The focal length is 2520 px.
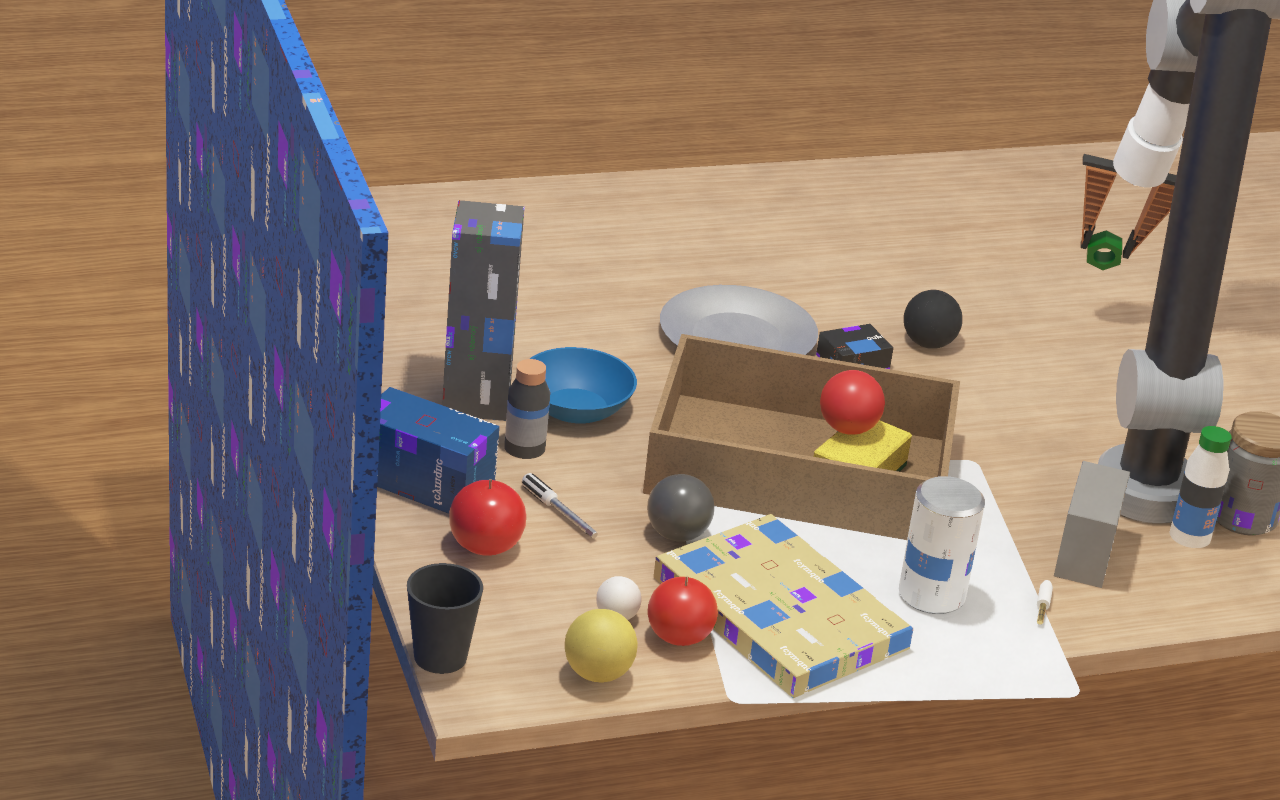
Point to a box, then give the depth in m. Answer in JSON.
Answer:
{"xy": [856, 346], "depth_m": 2.791}

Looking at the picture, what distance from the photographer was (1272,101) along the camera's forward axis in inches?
199.28

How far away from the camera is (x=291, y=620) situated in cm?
238.5

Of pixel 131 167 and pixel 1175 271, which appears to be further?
pixel 131 167

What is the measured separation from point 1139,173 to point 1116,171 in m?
0.031

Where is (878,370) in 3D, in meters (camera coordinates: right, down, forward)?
(0.252, -0.031, 2.667)

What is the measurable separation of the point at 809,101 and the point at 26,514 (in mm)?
1944

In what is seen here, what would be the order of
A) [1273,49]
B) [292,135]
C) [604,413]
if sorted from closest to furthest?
[292,135] < [604,413] < [1273,49]

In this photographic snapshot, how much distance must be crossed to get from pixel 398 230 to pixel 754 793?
0.832m

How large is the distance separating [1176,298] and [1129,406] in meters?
0.124

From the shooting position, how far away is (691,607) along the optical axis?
2.324m

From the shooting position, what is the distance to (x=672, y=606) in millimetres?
2325

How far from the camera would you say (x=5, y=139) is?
442.6cm

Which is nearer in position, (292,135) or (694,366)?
(292,135)

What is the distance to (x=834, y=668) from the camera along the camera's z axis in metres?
2.325

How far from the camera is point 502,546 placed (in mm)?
2425

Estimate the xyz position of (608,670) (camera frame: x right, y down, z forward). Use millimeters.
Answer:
(-28, 244, 2269)

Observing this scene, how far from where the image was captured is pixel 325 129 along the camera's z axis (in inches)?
80.63

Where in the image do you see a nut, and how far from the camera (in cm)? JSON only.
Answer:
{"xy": [1104, 257], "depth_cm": 288.2}
